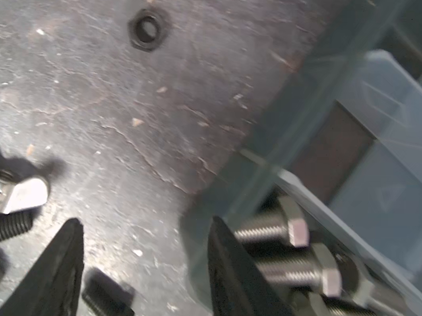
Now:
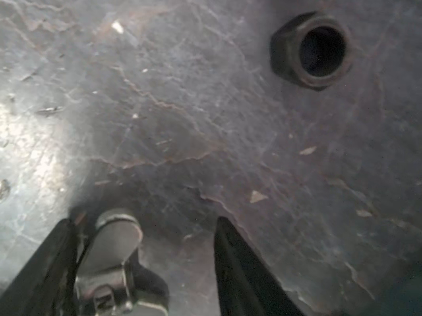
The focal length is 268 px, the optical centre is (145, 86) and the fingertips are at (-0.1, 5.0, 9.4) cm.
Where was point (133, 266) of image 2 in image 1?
[65, 176]
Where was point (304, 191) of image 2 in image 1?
[164, 115]
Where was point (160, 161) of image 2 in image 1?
[74, 107]
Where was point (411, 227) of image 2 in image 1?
[233, 129]
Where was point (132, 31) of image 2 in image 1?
[49, 33]
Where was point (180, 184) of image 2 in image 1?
[89, 120]
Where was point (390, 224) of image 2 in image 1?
[220, 129]
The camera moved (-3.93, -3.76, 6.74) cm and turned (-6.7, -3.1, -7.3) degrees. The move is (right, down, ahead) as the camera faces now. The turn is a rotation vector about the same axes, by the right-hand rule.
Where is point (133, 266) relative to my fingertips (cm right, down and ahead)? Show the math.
Same point in image 1: (65, 176)
Lens distortion: small
Corrected for the turn = (65, 176) rotated by (6.7, 3.1, 7.3) degrees = (74, 132)
Disparity in y = 132 - 266 = -134 px
Pixels from centre = 132 - 86 = 46 px
Depth = (focal length · move down - pixels from centre · move ahead) / disparity = (268 · (-3.76) - 46 · 6.74) / (-134) = (-1007.68 - 310.04) / (-134) = -1317.72 / (-134) = 9.8 cm
Right of the camera ≈ -0.5 cm
Down from the camera ≈ 6.2 cm
Offset = (right, down, depth) - fingertips = (-0.5, 6.2, 9.8) - (-0.1, 5.0, 9.4) = (-0.4, 1.2, 0.4) cm
Is that point where the fingertips would close? maybe
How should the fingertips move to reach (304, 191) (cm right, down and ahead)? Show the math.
Same point in image 1: (164, 115)
Lens distortion: small
Corrected for the turn = (164, 115) rotated by (6.7, 3.1, 7.3) degrees = (177, 87)
Disparity in x = 177 - 304 = -127 px
Pixels from centre = 177 - 145 = 32 px
Depth = (focal length · move right - pixels from centre · move ahead) / disparity = (268 · (-3.93) - 32 · 6.74) / (-127) = (-1053.24 - 215.68) / (-127) = -1268.92 / (-127) = 10.0 cm
Right of the camera ≈ 6.0 cm
Down from the camera ≈ 3.7 cm
Offset = (right, down, depth) - fingertips = (6.0, 3.7, 10.0) - (-0.1, 5.0, 9.4) = (6.1, -1.3, 0.6) cm
Is that point where the fingertips would close? no
